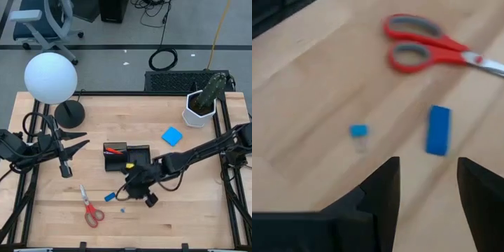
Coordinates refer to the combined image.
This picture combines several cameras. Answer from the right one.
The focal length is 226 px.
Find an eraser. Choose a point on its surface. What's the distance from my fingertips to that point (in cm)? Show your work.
Where the fingertips would meet: pixel (427, 165), depth ~ 10.9 cm
Eraser: pixel (438, 129), depth ~ 21.8 cm
Forward = object depth - fingertip depth = 21.8 - 10.9 = 10.9 cm
Right of the fingertips ~ 2.2 cm
Down from the fingertips ~ -1.5 cm
Straight-line distance = sqrt(forward**2 + right**2 + down**2) = sqrt(10.9**2 + 2.2**2 + (-1.5)**2) = 11.2 cm
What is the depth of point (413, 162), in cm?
21.0
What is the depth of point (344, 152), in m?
0.201
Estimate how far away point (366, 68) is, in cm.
23.4
